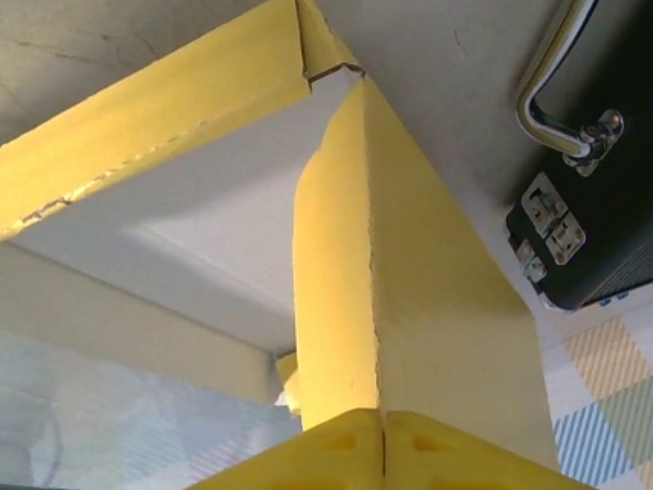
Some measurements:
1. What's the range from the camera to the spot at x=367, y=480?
Roughly 7.0 centimetres.
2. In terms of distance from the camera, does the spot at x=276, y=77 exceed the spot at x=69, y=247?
No.
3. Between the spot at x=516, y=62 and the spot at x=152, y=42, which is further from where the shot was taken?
The spot at x=516, y=62.
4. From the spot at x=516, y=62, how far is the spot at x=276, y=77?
Roughly 13.4 centimetres.
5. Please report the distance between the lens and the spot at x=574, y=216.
Roughly 26.4 centimetres.
